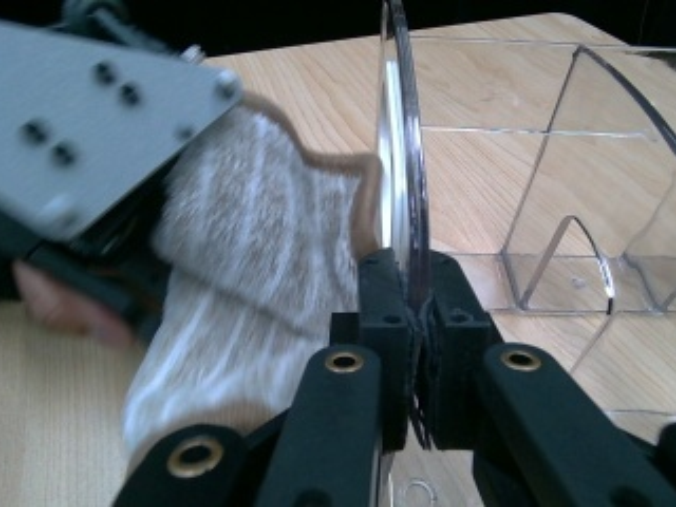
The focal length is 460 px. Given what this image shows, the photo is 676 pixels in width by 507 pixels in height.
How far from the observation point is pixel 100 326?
173 mm

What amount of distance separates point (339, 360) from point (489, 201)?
0.259 m

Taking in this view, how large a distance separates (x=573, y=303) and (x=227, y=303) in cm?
18.9

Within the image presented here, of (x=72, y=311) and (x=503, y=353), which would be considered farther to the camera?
(x=72, y=311)

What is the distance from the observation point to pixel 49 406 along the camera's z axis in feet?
0.682

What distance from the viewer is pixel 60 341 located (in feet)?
0.757

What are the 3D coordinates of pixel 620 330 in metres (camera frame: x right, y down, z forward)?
(0.148, 0.040, 0.231)

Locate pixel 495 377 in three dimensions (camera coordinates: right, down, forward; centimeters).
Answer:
(2.3, 1.8, 6.6)

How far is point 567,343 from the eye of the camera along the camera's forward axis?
22.7 cm

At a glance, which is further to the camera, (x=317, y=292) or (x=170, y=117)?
(x=317, y=292)

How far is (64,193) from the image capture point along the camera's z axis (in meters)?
0.114

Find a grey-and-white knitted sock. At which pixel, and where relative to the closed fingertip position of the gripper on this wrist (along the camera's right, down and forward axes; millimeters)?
[246, 277], offset (-44, 1, 35)

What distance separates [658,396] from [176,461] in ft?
0.756

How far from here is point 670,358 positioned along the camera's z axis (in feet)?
0.714

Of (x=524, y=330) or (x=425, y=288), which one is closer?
(x=425, y=288)

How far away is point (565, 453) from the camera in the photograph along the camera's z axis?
51 mm

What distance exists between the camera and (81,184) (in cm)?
11.7

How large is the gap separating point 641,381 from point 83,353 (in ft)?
0.878
